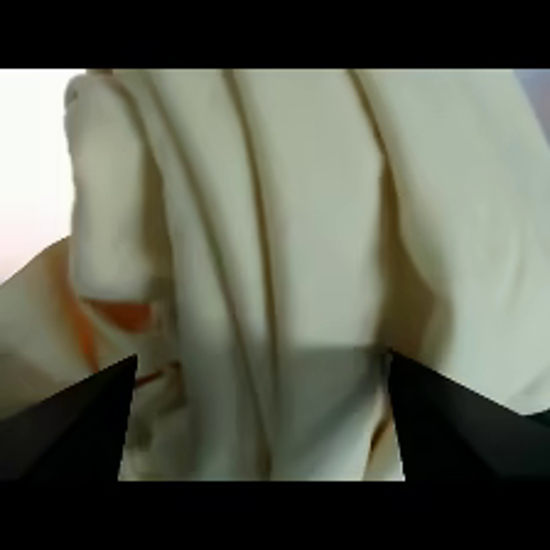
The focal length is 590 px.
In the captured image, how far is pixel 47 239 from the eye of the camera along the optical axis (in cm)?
19.2

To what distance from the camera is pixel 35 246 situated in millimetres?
192

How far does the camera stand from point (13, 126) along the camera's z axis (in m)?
0.176

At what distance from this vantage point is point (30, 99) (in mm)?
175

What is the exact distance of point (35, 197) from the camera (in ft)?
0.611

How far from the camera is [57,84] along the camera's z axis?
17.6 centimetres

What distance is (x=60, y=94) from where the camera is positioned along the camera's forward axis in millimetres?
177
